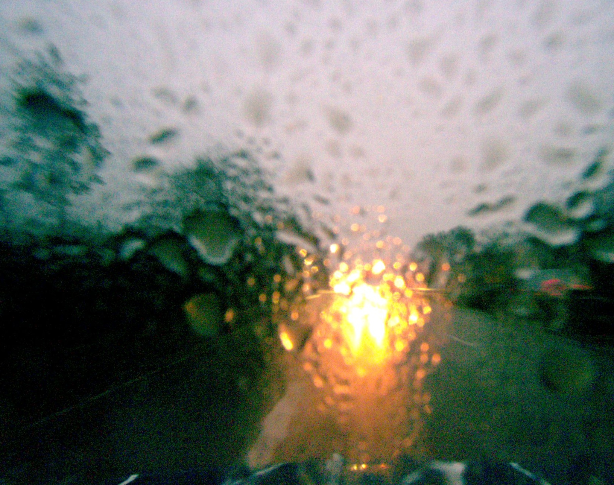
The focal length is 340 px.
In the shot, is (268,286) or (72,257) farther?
(268,286)

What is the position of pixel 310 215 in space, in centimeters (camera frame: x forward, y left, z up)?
(7182, -119, 514)

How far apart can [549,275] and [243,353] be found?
78.0 feet

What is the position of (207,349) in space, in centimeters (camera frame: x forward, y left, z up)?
(1036, 297, -329)

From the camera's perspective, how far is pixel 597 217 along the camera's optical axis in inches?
1482

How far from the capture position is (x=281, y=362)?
7.44 m

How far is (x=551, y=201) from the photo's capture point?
139 feet

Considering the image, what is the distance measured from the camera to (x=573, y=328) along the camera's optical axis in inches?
396

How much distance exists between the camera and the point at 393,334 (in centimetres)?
1073

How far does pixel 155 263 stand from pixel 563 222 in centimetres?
4555

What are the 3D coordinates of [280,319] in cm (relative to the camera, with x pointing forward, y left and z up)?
(1894, 140, -438)

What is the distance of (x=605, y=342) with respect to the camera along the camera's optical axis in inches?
332

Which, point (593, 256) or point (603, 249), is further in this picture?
point (593, 256)

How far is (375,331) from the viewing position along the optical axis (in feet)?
38.3

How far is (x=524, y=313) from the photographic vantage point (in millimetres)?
15268

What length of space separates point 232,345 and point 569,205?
47.6 metres

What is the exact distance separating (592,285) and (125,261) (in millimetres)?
27398

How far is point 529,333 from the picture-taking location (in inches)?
396

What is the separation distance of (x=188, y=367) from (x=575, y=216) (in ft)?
159

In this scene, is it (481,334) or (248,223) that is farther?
(248,223)

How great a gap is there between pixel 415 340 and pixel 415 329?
234 centimetres

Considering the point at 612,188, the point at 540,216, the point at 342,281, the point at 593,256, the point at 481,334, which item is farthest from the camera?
the point at 612,188

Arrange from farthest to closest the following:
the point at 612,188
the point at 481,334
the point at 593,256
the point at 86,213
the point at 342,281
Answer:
the point at 612,188 > the point at 593,256 > the point at 86,213 > the point at 481,334 > the point at 342,281
